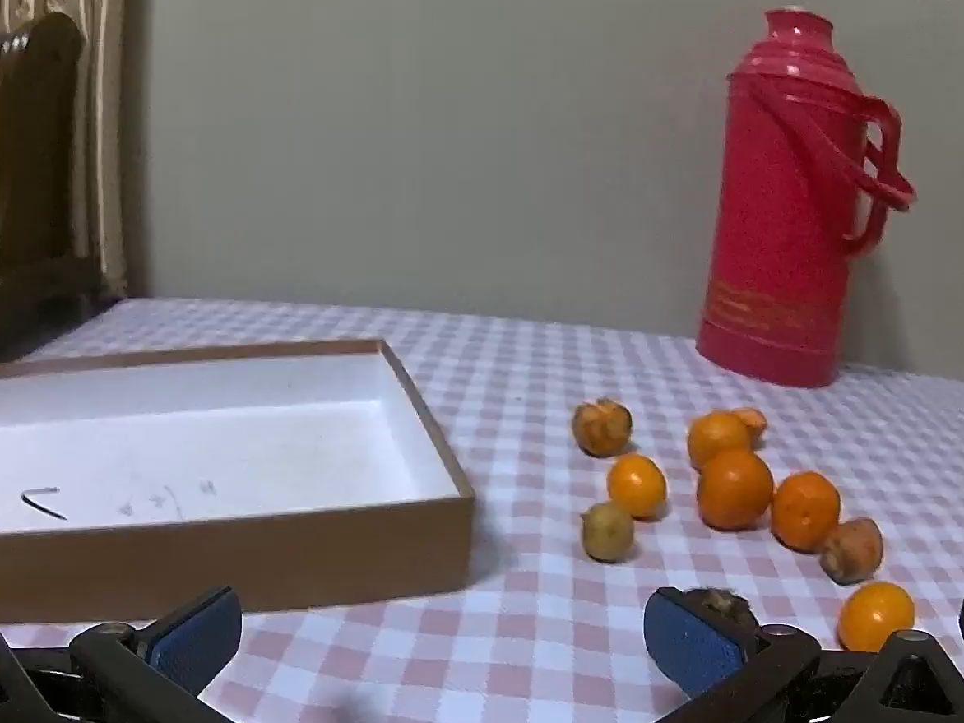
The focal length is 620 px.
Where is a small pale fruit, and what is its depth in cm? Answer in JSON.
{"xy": [607, 526], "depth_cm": 26.0}
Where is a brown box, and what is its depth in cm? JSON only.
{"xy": [291, 474], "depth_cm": 32.7}
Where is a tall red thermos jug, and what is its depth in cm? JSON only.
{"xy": [799, 147], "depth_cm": 41.9}
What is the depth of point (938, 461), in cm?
37.4
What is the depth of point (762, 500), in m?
0.280
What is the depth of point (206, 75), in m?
0.616
